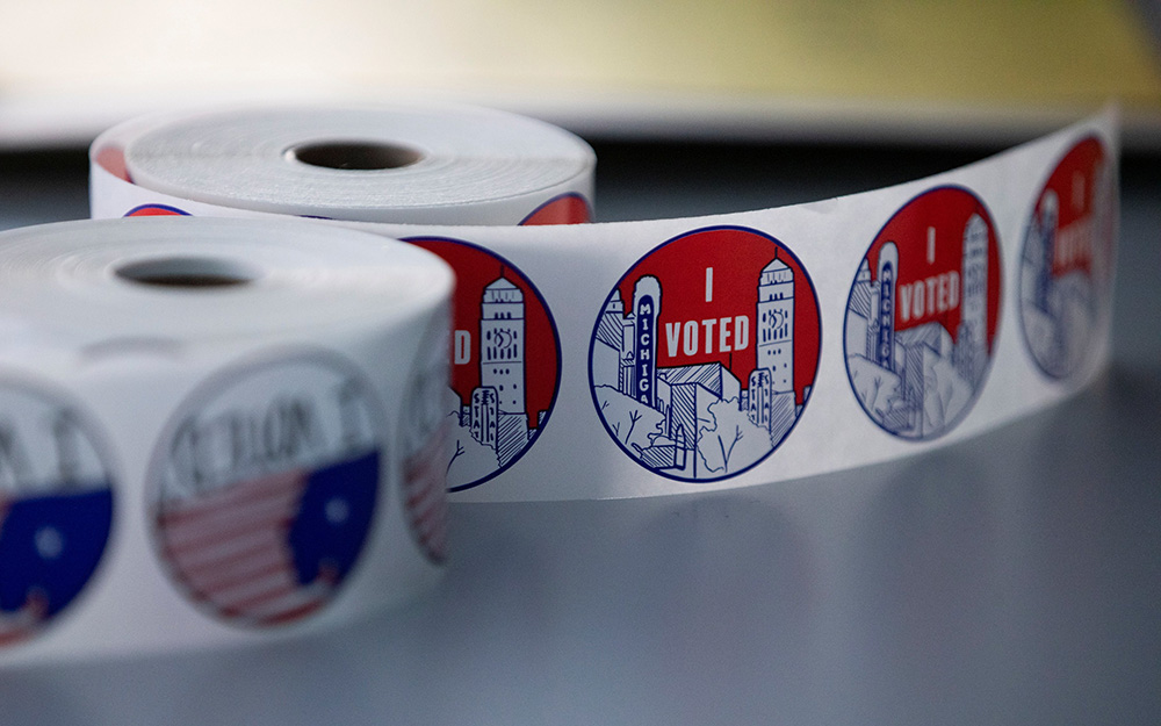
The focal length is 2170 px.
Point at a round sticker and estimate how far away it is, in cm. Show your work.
Position in the image: (268, 487)
Edge pixels: (217, 615), (322, 354)
Size in the image = sqrt((322 - 217)^2 + (615 - 354)^2) = 281 px
True size ≈ 4.8 cm
Depth = focal length * true size / size in the image = 2170 * 4.8 / 281 = 37.1 cm
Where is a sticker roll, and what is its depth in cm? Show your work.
Position in the image: (690, 296)
Edge pixels: (98, 213), (1108, 345)
Size in the image = sqrt((1108 - 98)^2 + (345 - 213)^2) = 1019 px
True size ≈ 21.0 cm
Depth = focal length * true size / size in the image = 2170 * 21.0 / 1019 = 44.7 cm
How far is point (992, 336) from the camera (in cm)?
48.0
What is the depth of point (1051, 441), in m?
0.476
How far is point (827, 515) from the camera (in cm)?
43.5
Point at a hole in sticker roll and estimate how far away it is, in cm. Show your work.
Position in the image: (188, 272)
Edge pixels: (116, 271), (259, 274)
Size in the image = sqrt((259 - 116)^2 + (274 - 271)^2) = 143 px
True size ≈ 2.7 cm
Depth = focal length * true size / size in the image = 2170 * 2.7 / 143 = 41.0 cm
